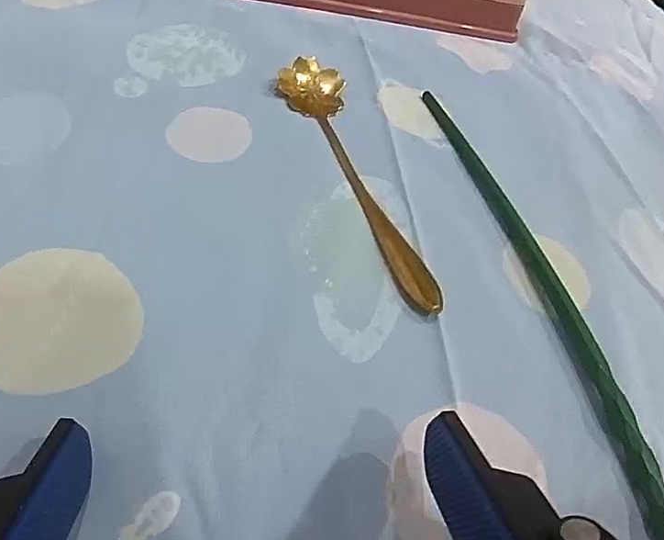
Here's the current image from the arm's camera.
Prompt: Need depth of pixel x=199, y=87 from the camera. (in inches)
Response: roughly 8.2 inches

Prompt: Estimate how far from the lens pixel x=360, y=20 is. (in inches)
Response: roughly 10.8 inches

Prompt: Does the camera see pixel x=523, y=142 from a shorter distance than pixel x=184, y=368? Yes or no?
Response: no

Prompt: Give me the depth of pixel x=79, y=65. (in inches)
Response: roughly 8.0 inches

Prompt: From the camera's point of view, is pixel x=600, y=122 more than 7 inches away? Yes or no?
Response: yes

Prompt: Compute the depth of pixel x=578, y=11 in camera coordinates. (in inches)
Response: roughly 15.4 inches

